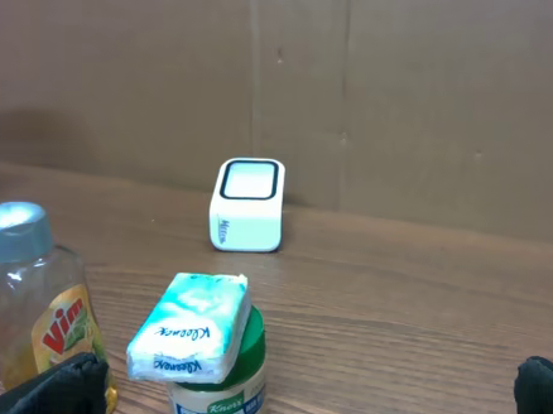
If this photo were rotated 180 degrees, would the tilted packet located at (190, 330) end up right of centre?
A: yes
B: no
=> A
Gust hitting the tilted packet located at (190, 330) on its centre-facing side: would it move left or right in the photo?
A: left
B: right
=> A
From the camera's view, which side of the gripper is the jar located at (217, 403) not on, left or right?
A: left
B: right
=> B
